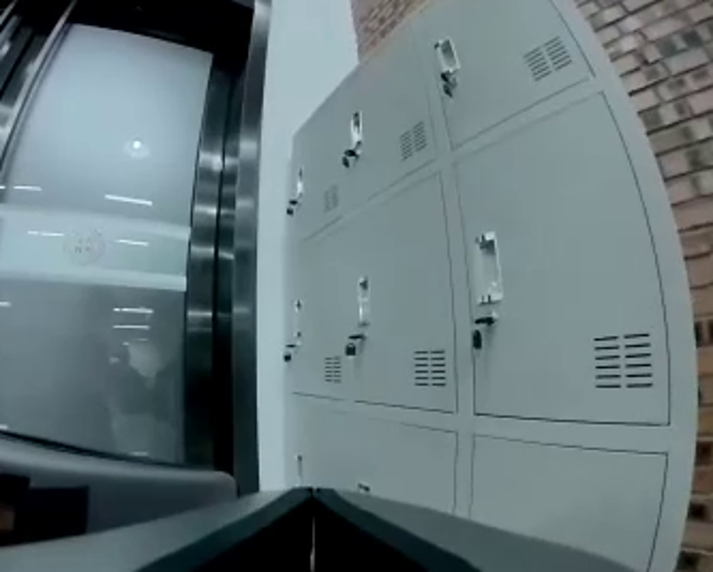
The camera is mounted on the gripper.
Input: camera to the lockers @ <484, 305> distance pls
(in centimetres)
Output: I'd say 47.0 centimetres.
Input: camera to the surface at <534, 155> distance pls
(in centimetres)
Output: I'd say 43.6 centimetres.
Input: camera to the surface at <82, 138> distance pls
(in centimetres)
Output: I'd say 88.8 centimetres.
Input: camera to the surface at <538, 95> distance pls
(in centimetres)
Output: I'd say 43.6 centimetres.
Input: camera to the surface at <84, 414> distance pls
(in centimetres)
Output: I'd say 71.2 centimetres.
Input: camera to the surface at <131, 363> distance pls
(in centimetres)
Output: I'd say 83.7 centimetres.
